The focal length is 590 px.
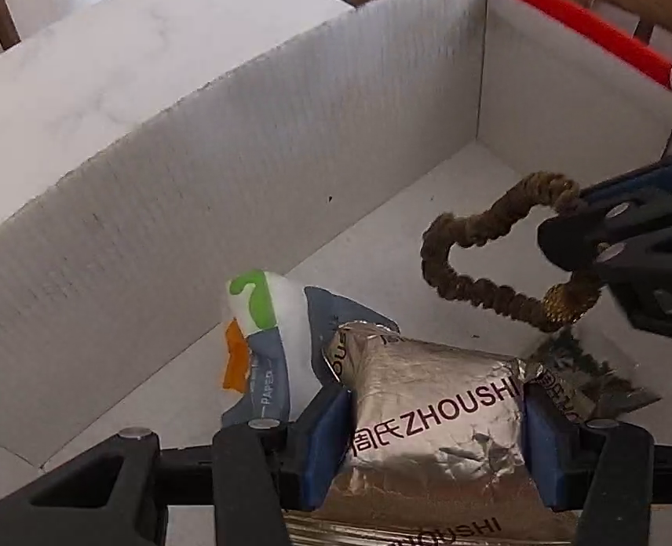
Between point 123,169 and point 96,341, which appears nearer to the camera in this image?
point 123,169

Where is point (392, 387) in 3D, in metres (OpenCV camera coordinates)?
(0.013, 0.028, 0.140)

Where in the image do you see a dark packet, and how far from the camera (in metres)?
(589,369), 0.209 metres

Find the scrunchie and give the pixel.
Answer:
(494, 243)

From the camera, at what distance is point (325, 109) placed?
0.23 meters

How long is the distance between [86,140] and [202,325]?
0.18 m

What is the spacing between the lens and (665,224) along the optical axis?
0.345 ft

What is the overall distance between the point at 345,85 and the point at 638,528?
200 mm

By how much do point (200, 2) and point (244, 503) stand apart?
43.9 centimetres

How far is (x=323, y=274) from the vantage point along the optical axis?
0.27 metres

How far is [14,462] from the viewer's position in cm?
20.8

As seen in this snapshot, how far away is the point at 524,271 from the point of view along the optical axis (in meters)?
0.25

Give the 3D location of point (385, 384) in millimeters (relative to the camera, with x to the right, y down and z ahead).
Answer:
(12, 27, 141)

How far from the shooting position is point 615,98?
199mm

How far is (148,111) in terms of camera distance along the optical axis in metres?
0.36

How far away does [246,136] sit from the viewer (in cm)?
21.4

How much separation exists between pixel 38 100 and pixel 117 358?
0.849 feet

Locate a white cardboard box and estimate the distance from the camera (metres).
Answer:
(251, 141), 0.216 metres

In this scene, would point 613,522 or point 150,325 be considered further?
point 150,325

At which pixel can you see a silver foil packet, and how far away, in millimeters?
(440,424), 132 millimeters

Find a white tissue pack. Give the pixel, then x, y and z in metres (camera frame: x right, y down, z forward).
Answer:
[271,337], at (-0.020, 0.020, 0.182)

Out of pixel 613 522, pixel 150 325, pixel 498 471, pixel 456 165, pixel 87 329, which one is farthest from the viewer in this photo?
pixel 456 165
